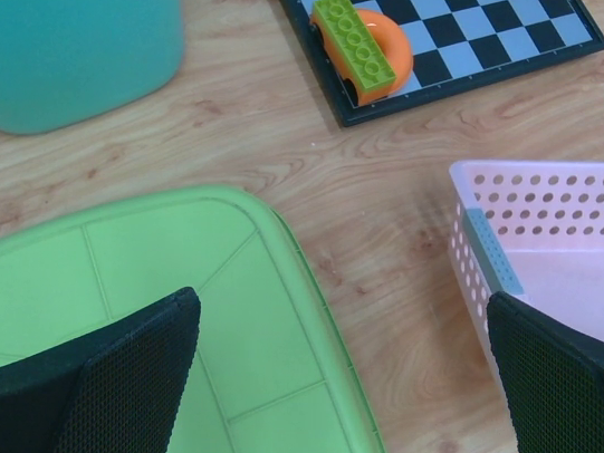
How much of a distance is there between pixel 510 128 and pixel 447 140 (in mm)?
71

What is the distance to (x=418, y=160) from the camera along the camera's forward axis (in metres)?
0.443

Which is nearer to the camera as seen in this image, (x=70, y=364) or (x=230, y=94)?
(x=70, y=364)

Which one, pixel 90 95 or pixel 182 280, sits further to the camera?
pixel 90 95

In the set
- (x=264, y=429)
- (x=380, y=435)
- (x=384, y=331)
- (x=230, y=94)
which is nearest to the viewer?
(x=264, y=429)

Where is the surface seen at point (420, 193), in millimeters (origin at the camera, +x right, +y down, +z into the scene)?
(108, -30, 433)

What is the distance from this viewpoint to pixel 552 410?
0.098 m

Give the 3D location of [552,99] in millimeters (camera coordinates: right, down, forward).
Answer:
(260, -132, 482)

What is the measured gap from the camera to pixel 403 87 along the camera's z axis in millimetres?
445

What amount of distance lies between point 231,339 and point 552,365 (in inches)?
9.00

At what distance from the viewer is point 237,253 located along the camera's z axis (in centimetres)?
31.9

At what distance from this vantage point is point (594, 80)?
497 millimetres

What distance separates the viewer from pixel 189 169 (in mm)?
420

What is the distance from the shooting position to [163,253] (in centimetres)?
31.6

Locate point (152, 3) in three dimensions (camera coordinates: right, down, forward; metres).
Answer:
(-0.103, -0.155, 0.346)

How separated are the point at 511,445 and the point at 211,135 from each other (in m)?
0.360

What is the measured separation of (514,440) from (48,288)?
0.356 m

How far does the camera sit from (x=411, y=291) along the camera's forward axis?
0.402 metres

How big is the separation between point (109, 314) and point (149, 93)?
0.710ft

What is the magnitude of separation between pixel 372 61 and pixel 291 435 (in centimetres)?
29.9

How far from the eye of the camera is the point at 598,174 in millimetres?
348

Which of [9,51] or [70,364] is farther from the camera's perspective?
[9,51]

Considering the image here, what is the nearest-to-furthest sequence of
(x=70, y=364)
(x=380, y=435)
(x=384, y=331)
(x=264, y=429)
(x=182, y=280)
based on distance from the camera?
(x=70, y=364)
(x=264, y=429)
(x=182, y=280)
(x=380, y=435)
(x=384, y=331)
